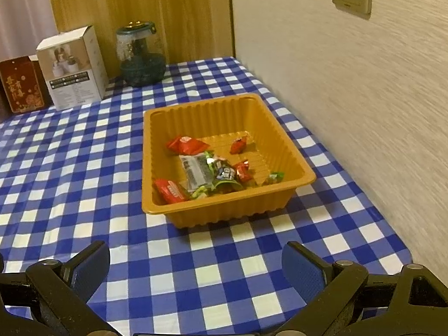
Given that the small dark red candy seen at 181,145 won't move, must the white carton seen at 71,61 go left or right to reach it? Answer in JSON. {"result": "right"}
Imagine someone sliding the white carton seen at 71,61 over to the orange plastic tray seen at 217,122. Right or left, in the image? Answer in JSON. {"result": "right"}
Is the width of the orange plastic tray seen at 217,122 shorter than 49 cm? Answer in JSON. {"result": true}
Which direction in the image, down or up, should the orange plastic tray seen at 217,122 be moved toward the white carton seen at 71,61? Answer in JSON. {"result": "up"}
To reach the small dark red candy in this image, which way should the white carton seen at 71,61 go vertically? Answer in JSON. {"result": "down"}
